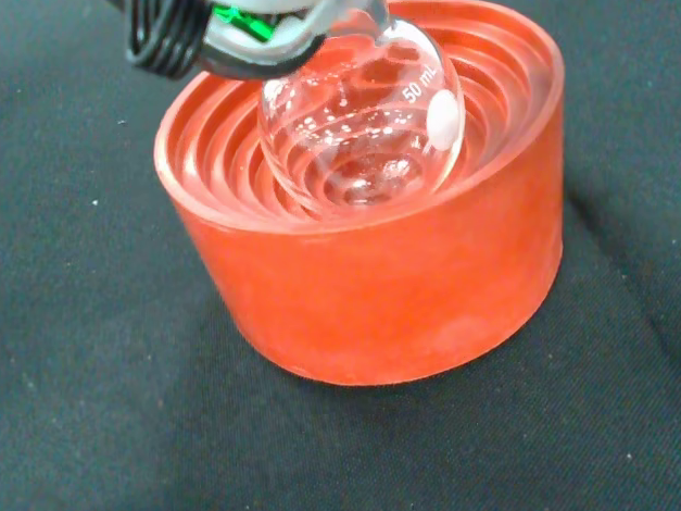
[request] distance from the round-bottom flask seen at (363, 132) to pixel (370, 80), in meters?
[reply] roughly 0.011 m
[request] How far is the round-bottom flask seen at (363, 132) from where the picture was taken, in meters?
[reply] roughly 0.148 m
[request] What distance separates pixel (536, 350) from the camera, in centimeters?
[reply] roughly 15.5 cm
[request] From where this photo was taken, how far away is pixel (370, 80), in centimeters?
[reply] roughly 14.5 cm
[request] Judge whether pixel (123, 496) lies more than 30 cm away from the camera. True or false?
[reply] false
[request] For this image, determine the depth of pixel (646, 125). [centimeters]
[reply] roughly 19.9 cm
